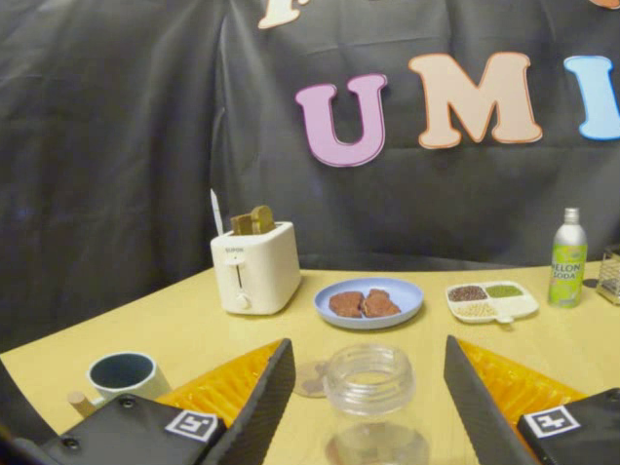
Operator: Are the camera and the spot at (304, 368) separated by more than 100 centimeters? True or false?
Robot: false
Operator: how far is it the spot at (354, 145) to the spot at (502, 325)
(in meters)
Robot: 0.676 meters
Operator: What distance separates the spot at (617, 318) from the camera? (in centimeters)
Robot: 30.1 centimeters
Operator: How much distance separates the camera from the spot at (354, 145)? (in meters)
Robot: 0.876 meters
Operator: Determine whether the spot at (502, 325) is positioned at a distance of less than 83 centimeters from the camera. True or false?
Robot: true
